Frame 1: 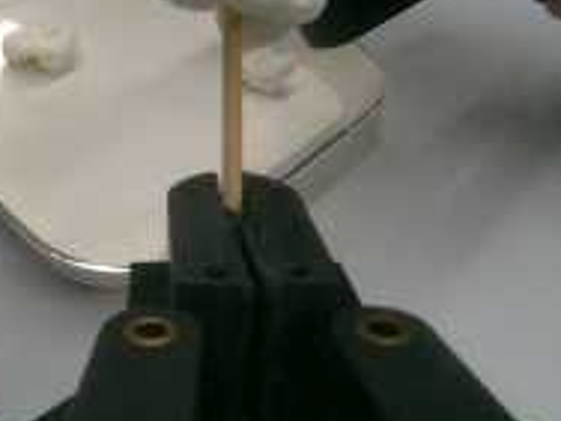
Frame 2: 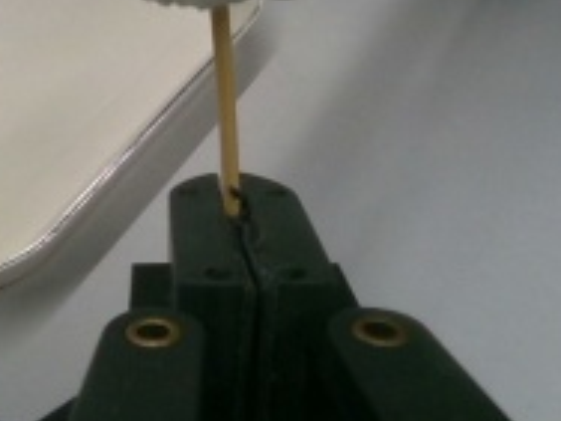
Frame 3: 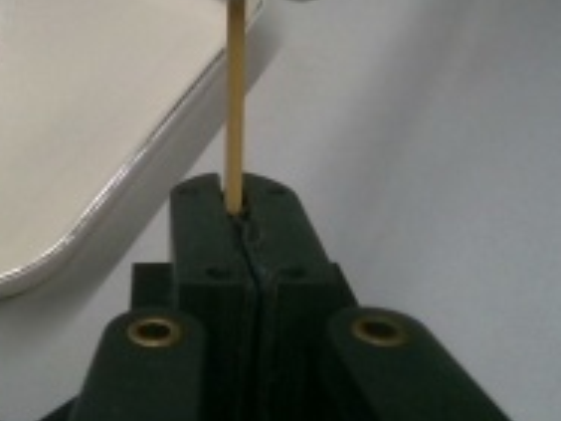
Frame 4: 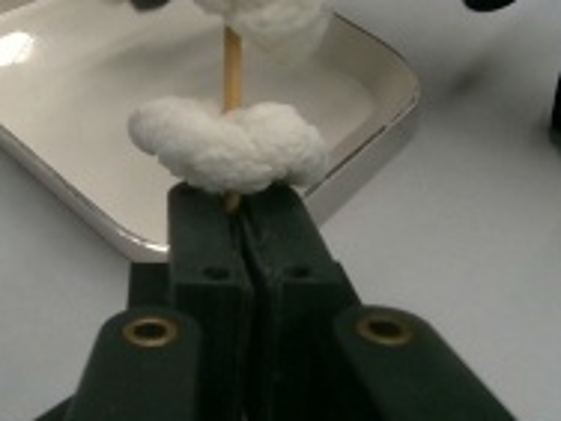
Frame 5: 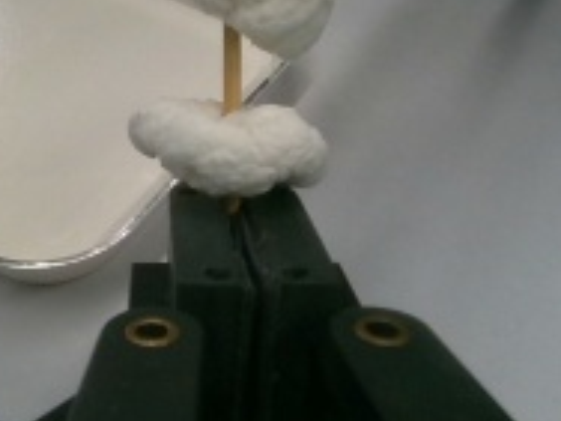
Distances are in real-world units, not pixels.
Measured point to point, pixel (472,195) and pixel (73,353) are 5 inches apart.
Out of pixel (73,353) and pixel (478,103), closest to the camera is pixel (73,353).
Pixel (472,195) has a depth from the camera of 9 inches.
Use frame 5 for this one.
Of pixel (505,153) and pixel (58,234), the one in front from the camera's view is pixel (58,234).
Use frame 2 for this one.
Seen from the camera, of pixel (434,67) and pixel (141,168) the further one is pixel (434,67).
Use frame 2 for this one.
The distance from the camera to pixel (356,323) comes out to 3 inches.
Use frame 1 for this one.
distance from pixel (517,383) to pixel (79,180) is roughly 5 inches
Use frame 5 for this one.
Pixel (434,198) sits 8 inches from the camera.
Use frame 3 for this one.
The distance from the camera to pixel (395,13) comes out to 9 inches.
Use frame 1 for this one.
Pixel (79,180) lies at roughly 7 inches from the camera.
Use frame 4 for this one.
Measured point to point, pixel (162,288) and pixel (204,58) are 7 inches apart.
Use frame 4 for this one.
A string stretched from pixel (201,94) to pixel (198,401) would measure 7 inches.
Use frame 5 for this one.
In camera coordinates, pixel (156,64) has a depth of 9 inches.
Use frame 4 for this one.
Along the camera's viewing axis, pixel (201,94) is 9 inches out.
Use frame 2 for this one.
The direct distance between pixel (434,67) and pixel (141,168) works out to 4 inches.
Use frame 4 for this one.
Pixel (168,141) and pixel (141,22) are 7 inches apart.
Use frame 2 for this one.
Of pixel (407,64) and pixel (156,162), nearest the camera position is pixel (156,162).
